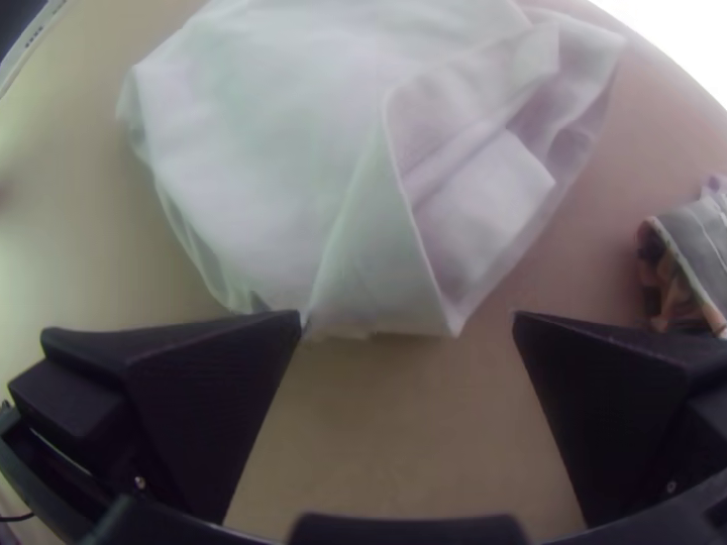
The range from the camera to the spot at pixel (655, 22) is 0.221 metres.
From the lens, the spot at pixel (586, 25) is about 0.124 metres away.
In this image, the spot at pixel (544, 141) is behind the spot at pixel (619, 357) by roughly 0.068 metres.
The distance between the lens and the spot at pixel (283, 463) is 0.172 metres.
Comparing how far the spot at pixel (125, 161) and the spot at pixel (367, 418) are from the camera, the nearer is the spot at pixel (367, 418).
